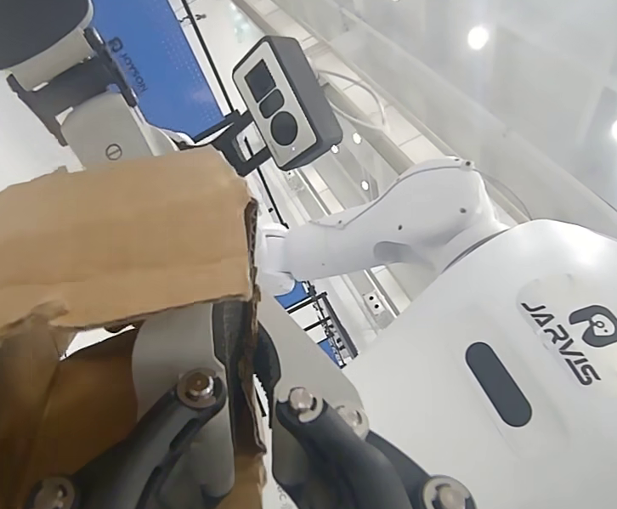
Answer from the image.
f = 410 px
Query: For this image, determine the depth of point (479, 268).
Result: 0.387 meters
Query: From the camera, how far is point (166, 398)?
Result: 0.086 meters
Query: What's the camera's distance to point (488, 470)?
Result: 0.303 meters
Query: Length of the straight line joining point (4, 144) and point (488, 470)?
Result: 2.446 meters
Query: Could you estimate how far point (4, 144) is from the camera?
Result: 1.918 meters
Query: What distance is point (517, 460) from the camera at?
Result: 0.294 meters
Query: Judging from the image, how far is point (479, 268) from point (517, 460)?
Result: 0.164 meters
